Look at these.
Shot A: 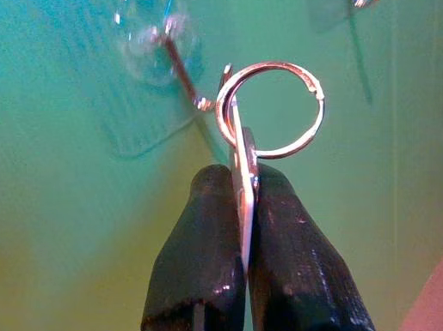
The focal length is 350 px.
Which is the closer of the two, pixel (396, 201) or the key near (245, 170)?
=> Between pixel (396, 201) and the key near (245, 170), the one that comes first in depth is the key near (245, 170).
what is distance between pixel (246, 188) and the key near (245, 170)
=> Pixel (246, 188) and the key near (245, 170) sit about 0.6 cm from each other.
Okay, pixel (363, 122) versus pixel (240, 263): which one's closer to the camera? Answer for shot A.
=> Of pixel (363, 122) and pixel (240, 263), the one in front from the camera's view is pixel (240, 263).
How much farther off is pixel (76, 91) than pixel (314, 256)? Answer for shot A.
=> How much farther pixel (76, 91) is than pixel (314, 256) from the camera: 3.5 cm.
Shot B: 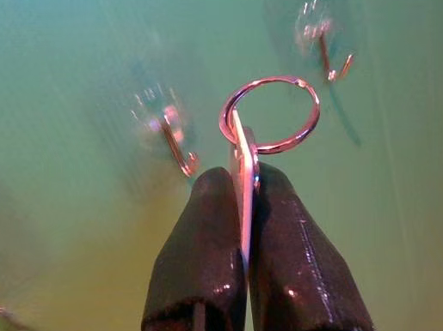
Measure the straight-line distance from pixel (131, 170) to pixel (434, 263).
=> The vector from pixel (131, 170) to pixel (434, 263) has a length of 27.3 cm.
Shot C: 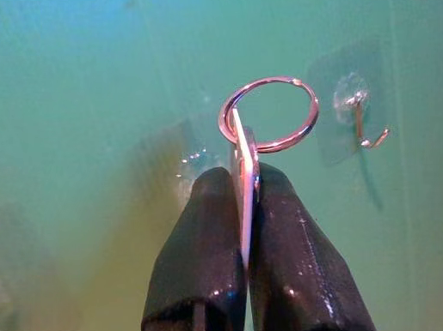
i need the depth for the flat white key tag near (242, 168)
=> The z-distance from the camera to the flat white key tag near (242, 168) is 7.6 cm.
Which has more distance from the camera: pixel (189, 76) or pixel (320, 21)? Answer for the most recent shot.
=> As for pixel (320, 21) and pixel (189, 76), the farther away is pixel (320, 21).
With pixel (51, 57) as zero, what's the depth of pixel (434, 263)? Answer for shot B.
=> Measured from the camera, pixel (434, 263) sits behind pixel (51, 57) by 18.1 cm.
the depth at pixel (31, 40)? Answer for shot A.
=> The estimated depth of pixel (31, 40) from the camera is 8.8 cm.
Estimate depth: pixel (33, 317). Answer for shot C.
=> Measured from the camera, pixel (33, 317) is 12.3 cm away.
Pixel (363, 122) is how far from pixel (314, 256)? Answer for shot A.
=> The direct distance between pixel (314, 256) and pixel (363, 122) works out to 17.0 cm.
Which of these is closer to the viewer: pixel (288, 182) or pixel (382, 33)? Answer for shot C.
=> Pixel (288, 182) and pixel (382, 33) differ in depth, and the closer of them is pixel (288, 182).
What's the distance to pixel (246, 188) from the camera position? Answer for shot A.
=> From where the picture was taken, pixel (246, 188) is about 7.4 cm away.
